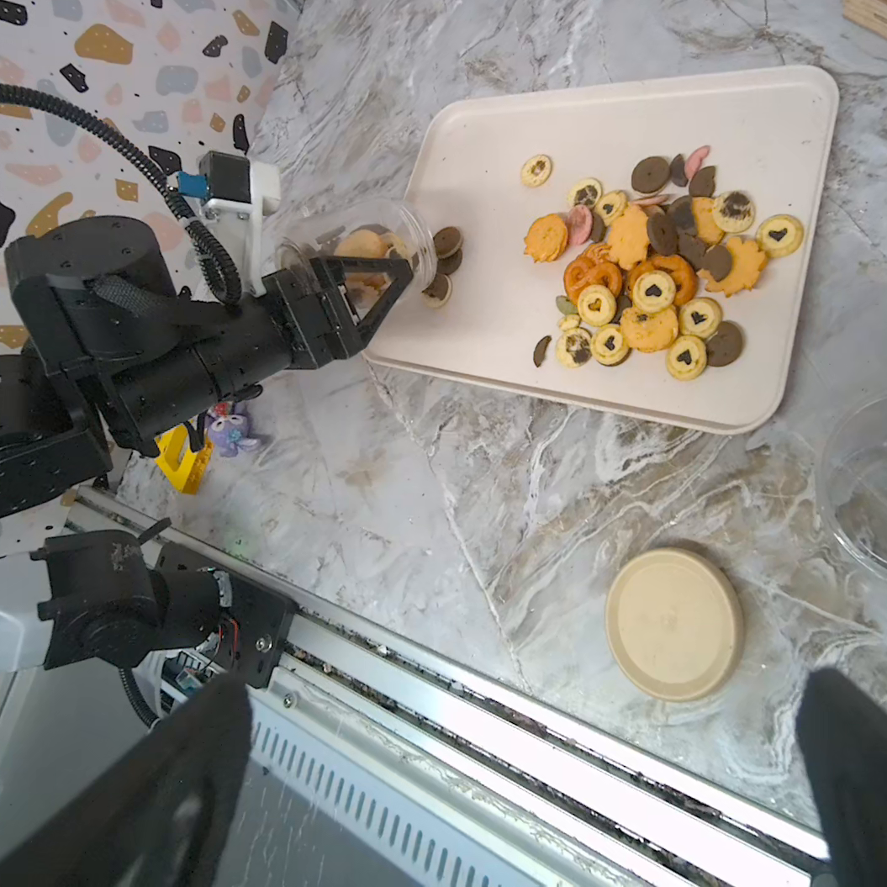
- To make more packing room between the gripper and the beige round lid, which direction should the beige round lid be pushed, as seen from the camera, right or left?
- right
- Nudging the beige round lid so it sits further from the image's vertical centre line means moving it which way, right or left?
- right
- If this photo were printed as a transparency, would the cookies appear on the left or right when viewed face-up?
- right
